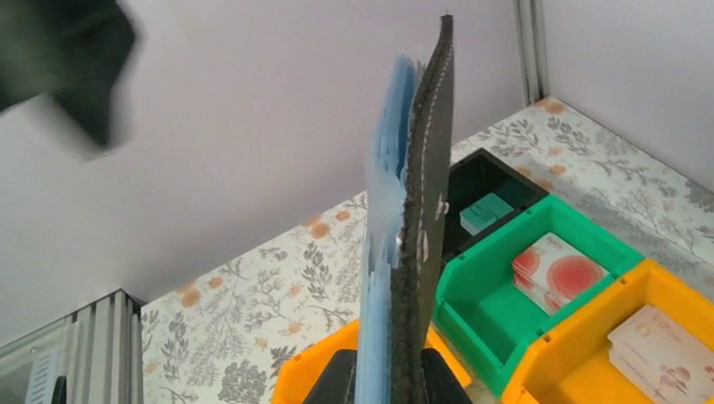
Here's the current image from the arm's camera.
[INFO] additional distance pixel <477, 39> beyond pixel <613, 292>: 12 inches
[INFO] camera-to-pixel <174, 70> distance: 24 inches
[INFO] distance camera to pixel <8, 158>: 24 inches
[INFO] estimated depth of pixel <254, 110>: 26 inches
